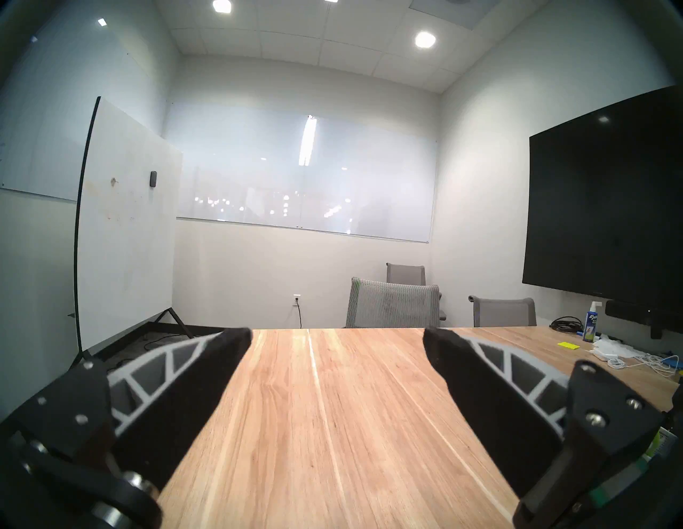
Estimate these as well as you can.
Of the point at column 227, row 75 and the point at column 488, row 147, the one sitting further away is the point at column 227, row 75.
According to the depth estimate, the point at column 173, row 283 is 2.53 m from the camera.
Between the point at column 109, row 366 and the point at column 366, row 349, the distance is 2.20 m.
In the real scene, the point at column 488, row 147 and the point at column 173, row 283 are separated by 3.24 m, point to point.
